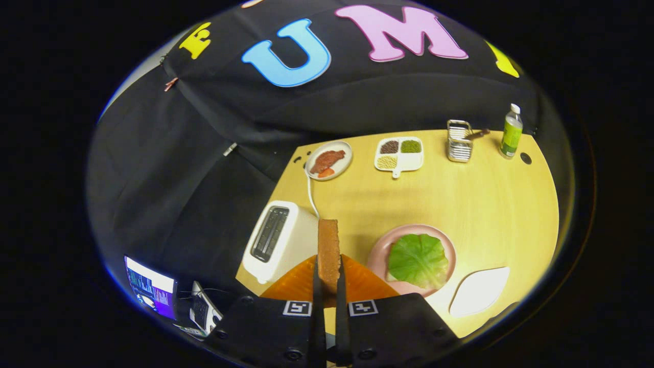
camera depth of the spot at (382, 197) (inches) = 18.0
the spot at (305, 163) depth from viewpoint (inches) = 28.9
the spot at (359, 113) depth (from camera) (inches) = 23.6
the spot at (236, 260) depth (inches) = 31.0
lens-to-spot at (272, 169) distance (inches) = 42.3
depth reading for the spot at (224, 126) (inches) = 31.6
